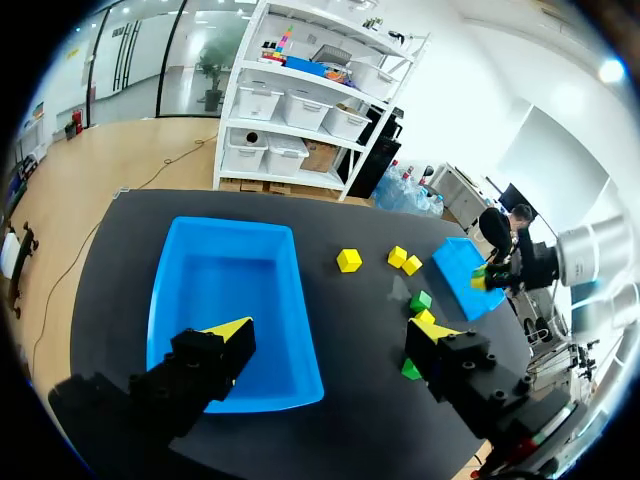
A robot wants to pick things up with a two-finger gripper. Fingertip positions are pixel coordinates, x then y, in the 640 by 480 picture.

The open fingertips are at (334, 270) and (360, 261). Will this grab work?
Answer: Yes

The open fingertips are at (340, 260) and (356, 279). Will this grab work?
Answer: No

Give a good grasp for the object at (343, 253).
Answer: [[333, 253], [360, 273]]

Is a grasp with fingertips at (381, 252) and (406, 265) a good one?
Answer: No

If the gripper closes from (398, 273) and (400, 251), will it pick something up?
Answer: Yes

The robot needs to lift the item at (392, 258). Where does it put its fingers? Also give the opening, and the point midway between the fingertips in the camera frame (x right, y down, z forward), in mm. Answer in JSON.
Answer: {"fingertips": [[391, 247], [393, 270]], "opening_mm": 71, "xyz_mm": [138, 30, 450]}

